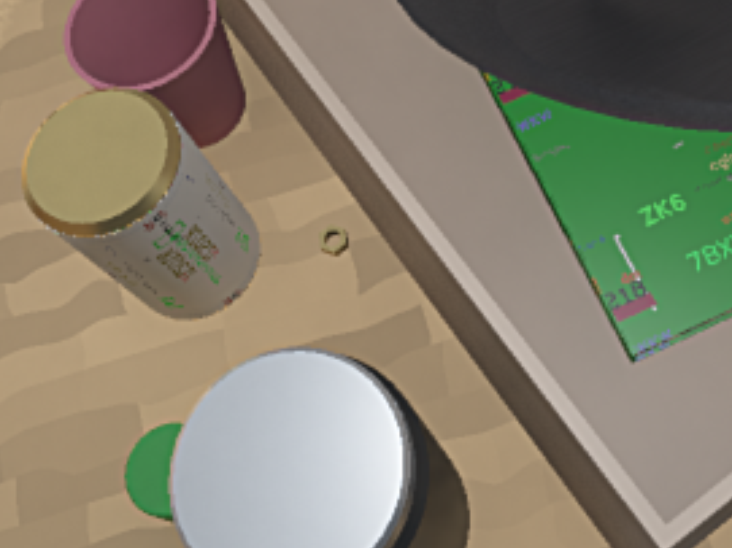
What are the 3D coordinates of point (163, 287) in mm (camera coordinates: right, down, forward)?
(-89, 5, 487)

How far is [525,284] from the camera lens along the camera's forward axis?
507 millimetres

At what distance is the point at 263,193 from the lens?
1.813 ft

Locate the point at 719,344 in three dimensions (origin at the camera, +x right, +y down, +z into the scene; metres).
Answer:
(0.158, 0.032, 0.480)

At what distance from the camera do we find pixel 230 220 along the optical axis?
493mm

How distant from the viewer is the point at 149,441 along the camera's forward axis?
49.8 cm

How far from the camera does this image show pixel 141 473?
494 millimetres

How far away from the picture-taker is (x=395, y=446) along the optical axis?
34.6cm

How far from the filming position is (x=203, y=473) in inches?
14.00

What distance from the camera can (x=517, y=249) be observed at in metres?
0.513

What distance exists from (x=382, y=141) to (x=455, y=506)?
7.77 inches
